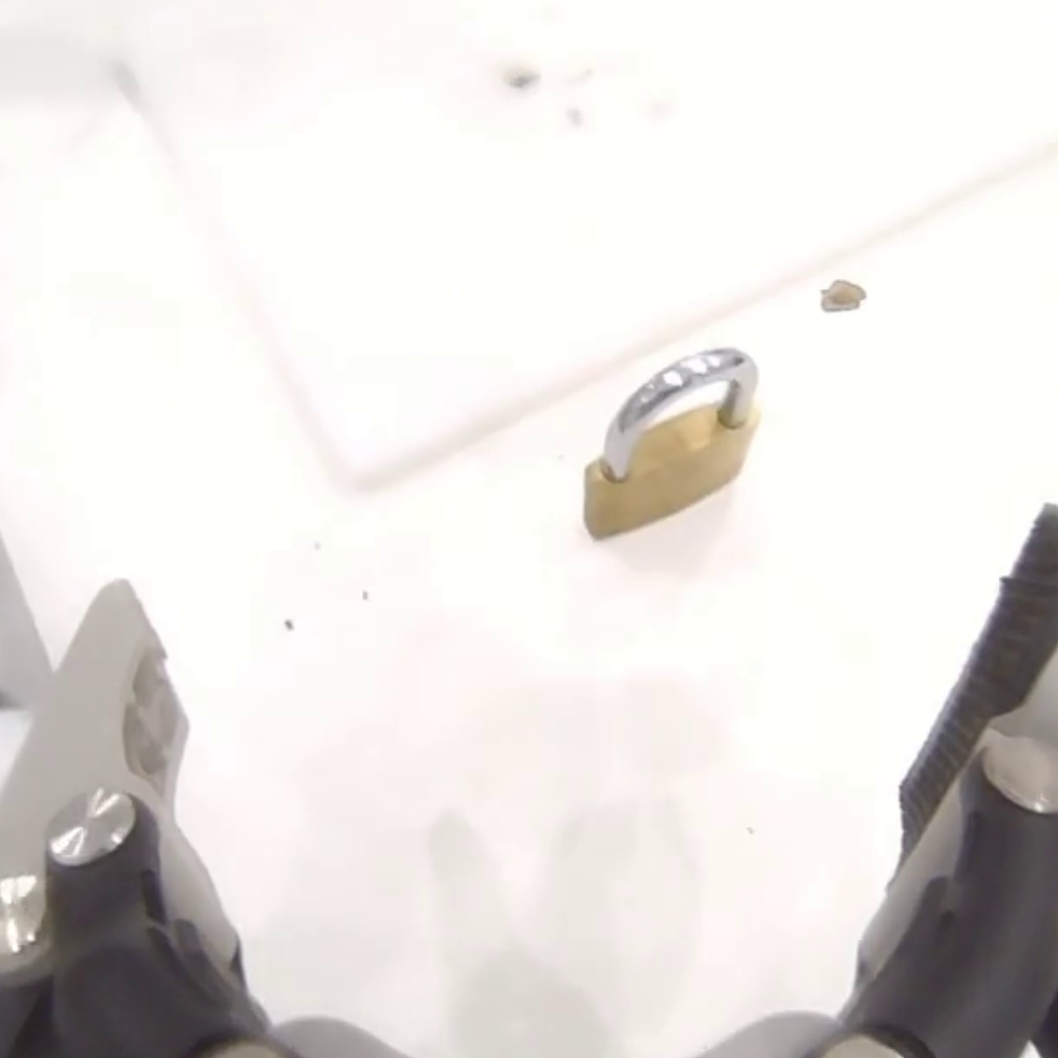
- Looking at the picture, what's the actual width of the small brass padlock (inches)? Just the number.
= 2.0
- what is distance of the thin white mat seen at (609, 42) to the camera
Answer in inches. Just the number.
= 11.2
- How far are the brown crumb seen at (840, 297) and the thin white mat from each other (inches)? Just the number.
= 4.9
